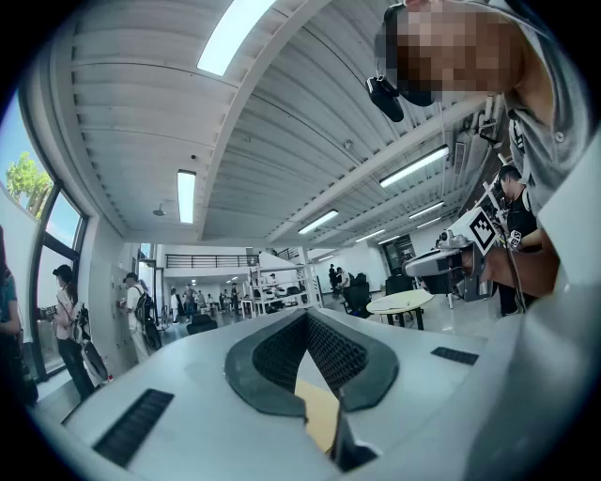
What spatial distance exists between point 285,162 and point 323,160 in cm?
54.3

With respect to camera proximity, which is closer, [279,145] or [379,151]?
[279,145]

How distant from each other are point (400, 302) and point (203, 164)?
3.06 metres

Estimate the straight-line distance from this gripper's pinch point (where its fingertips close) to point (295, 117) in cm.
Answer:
173.9

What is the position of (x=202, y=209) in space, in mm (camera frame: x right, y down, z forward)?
(-1673, -482, 2025)

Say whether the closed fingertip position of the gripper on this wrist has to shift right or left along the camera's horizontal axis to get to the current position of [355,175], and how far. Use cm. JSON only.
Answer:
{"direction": "right", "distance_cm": 84.7}

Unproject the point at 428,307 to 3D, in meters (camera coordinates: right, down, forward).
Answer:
(2.852, 1.572, 2.432)

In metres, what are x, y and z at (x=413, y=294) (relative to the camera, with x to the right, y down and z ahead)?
(1.567, 0.793, 1.655)

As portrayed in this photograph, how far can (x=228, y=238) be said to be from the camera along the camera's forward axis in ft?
11.72

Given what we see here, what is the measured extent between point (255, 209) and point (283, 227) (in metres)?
1.02

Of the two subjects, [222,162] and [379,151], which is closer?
[222,162]

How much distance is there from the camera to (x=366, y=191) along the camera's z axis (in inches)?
113.65

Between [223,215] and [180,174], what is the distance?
161.2 cm

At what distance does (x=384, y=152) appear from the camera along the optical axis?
177.1 centimetres

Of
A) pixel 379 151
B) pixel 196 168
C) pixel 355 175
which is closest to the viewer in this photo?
pixel 196 168

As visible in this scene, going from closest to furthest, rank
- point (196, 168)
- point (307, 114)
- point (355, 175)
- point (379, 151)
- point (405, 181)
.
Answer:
point (307, 114), point (196, 168), point (379, 151), point (355, 175), point (405, 181)

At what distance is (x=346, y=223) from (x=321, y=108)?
11.816ft

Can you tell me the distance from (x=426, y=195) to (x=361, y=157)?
3.29 metres

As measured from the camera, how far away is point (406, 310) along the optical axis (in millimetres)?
1286

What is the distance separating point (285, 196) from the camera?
2568 millimetres

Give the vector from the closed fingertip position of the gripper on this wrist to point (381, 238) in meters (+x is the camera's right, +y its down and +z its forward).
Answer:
(2.827, -0.089, 4.686)

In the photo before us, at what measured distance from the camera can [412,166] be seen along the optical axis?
167.7 cm

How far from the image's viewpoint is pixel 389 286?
105.16 inches

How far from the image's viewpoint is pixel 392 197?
3.36 m

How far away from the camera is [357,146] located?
1.70 meters

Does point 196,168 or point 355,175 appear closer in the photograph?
point 196,168

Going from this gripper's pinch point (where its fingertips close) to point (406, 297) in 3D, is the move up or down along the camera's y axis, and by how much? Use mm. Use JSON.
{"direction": "down", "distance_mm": 758}
